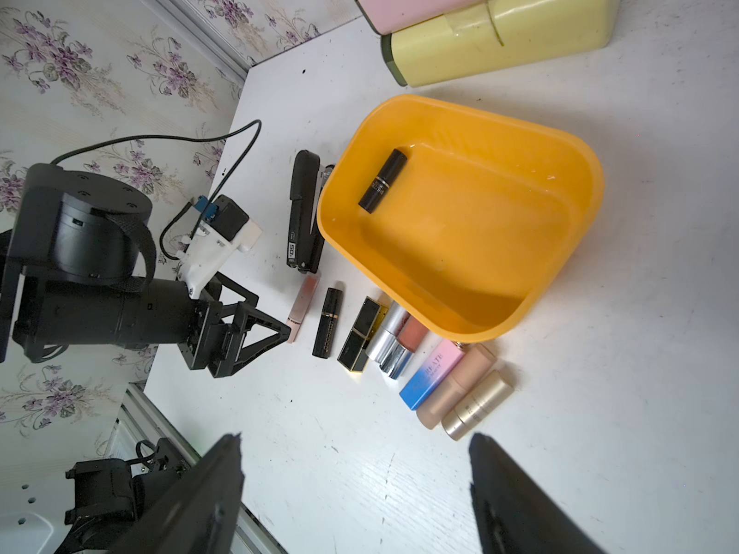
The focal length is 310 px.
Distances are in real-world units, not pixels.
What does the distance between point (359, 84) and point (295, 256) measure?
0.887ft

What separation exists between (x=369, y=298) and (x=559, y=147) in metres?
0.20

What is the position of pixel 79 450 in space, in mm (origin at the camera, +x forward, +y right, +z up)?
(592, -589, -327)

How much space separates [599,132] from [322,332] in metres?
0.32

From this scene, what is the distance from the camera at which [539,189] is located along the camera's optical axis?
291 mm

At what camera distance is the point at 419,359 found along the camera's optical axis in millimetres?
316

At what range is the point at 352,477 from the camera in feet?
1.06

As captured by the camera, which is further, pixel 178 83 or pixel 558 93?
pixel 178 83

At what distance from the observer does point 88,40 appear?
0.52 m

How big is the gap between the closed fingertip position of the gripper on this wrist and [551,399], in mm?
218

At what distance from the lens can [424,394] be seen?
0.943 feet

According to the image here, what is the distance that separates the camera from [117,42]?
55.6 centimetres

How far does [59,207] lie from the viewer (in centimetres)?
19.0

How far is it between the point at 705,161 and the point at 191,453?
66.2cm

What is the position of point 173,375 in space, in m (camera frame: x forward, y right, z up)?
(0.557, -0.368, -0.170)

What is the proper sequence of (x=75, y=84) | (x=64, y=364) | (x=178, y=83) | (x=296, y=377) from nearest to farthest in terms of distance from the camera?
(x=296, y=377)
(x=75, y=84)
(x=64, y=364)
(x=178, y=83)

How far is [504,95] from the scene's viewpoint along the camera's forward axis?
336 mm

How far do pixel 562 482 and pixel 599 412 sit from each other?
54 millimetres

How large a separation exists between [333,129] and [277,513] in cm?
48.8

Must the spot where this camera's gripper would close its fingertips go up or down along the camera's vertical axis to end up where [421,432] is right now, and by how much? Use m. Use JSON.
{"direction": "down", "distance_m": 0.086}

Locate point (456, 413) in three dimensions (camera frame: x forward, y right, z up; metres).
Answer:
(0.269, 0.072, -0.107)

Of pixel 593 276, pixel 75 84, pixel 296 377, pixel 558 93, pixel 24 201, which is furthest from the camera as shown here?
pixel 75 84

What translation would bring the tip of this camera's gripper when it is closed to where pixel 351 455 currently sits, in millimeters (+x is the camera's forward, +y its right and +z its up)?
(233, -14, -125)

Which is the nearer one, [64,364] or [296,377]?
[296,377]

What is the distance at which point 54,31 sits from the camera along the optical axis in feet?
1.60

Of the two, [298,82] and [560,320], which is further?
[298,82]

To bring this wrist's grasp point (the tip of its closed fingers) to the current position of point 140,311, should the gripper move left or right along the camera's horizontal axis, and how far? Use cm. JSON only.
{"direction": "left", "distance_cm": 18.9}
